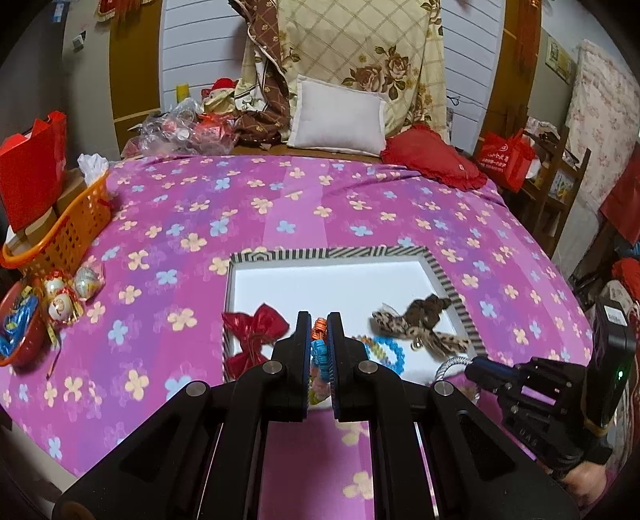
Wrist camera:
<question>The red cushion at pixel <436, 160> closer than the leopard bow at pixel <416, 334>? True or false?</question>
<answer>false</answer>
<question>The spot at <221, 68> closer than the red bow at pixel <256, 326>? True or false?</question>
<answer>false</answer>
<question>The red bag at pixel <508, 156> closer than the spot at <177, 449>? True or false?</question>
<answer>false</answer>
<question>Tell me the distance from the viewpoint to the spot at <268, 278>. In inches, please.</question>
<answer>14.4 inches</answer>
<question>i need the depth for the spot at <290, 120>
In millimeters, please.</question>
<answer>893 millimeters</answer>
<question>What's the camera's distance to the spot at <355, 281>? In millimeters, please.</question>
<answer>380 millimeters</answer>
